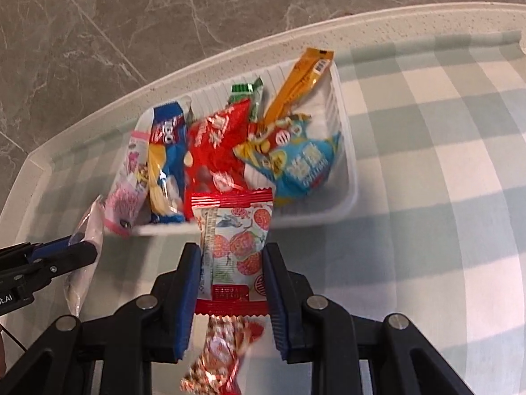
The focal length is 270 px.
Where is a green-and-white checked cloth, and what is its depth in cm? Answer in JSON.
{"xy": [463, 233], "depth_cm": 14.4}
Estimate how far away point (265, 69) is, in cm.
30.2
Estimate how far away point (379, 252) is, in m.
0.17
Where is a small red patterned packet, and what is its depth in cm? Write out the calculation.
Position in the image: (232, 221)
Opposite edges: (231, 191), (234, 315)
Apparent size = √((234 - 231)² + (315 - 191)²) = 124 px
Real size ≈ 5.8 cm
Depth = focal length × real size / apparent size = 270 × 5.8 / 124 = 12.6 cm
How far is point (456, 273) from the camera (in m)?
0.13
